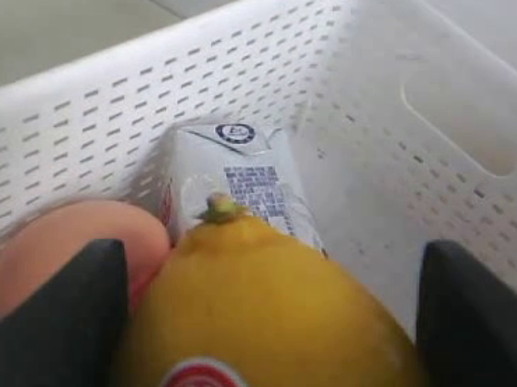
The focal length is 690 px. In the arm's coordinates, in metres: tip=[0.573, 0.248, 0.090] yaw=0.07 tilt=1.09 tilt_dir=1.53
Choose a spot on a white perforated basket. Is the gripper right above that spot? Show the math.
White perforated basket: pixel (496, 143)
Where the gripper would land: below the picture
Gap right in the picture ≈ 0.104 m
Gap up in the picture ≈ 0.105 m
Picture right, in the arm's axes = (cos(yaw), sin(yaw)) = (cos(0.07), sin(0.07)) = (0.998, 0.070)
Picture up, in the arm's axes = (-sin(yaw), cos(yaw)) = (-0.070, 0.998)
Move = gap right * picture right + gap up * picture up = 0.104 * (0.998, 0.070) + 0.105 * (-0.070, 0.998) = (0.096, 0.112) m
New position = tip + move = (0.573, 0.248) + (0.096, 0.112) = (0.669, 0.360) m
Length of the move = sqrt(0.096^2 + 0.112^2) = 0.148 m
Lined up (within 0.02 m)? 0.148 >= 0.02, so no
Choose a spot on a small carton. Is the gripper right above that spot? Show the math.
Small carton: pixel (232, 176)
Where the gripper would land: below the picture
Gap right in the picture ≈ 0.005 m
Gap up in the picture ≈ 0.080 m
Picture right, in the arm's axes = (cos(yaw), sin(yaw)) = (cos(0.07), sin(0.07)) = (0.998, 0.070)
Picture up, in the arm's axes = (-sin(yaw), cos(yaw)) = (-0.070, 0.998)
Move = gap right * picture right + gap up * picture up = 0.005 * (0.998, 0.070) + 0.080 * (-0.070, 0.998) = (-0.001, 0.080) m
New position = tip + move = (0.573, 0.248) + (-0.001, 0.080) = (0.572, 0.328) m
Length of the move = sqrt((-0.001)^2 + 0.080^2) = 0.080 m
Lined up (within 0.02 m)? 0.080 >= 0.02, so no
